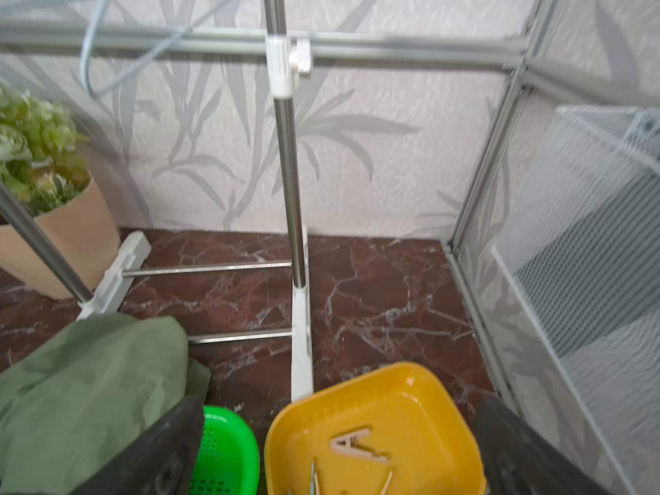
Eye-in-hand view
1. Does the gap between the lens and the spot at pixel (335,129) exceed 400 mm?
Yes.
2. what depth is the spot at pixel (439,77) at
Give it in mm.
519
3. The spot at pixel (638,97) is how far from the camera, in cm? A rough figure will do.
30
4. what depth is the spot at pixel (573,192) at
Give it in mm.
275
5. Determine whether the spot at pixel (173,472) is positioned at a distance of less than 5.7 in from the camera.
Yes.
